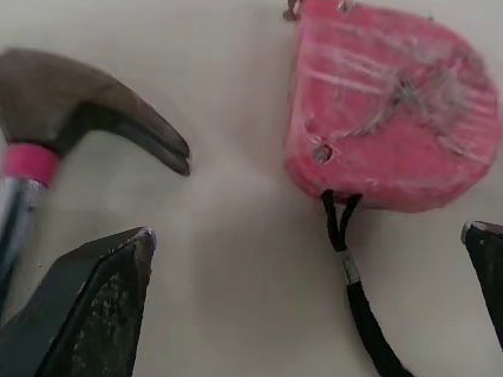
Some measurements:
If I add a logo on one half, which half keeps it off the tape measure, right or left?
left
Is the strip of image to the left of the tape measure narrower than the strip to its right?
no
